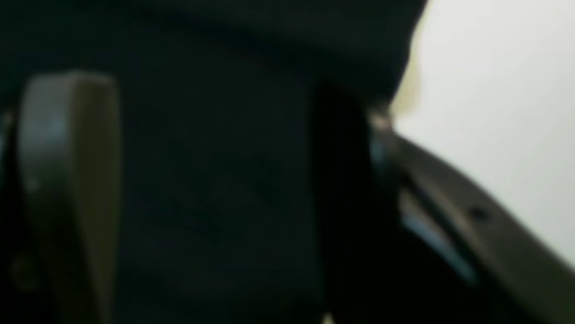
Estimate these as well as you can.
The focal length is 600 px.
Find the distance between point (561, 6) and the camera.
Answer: Around 0.220 meters
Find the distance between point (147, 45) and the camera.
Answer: Around 0.177 meters
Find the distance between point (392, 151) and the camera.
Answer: Around 0.091 meters
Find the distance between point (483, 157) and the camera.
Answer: Around 0.199 meters
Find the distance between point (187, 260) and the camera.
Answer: Around 0.166 meters
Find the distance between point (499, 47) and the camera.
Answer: Around 0.210 meters
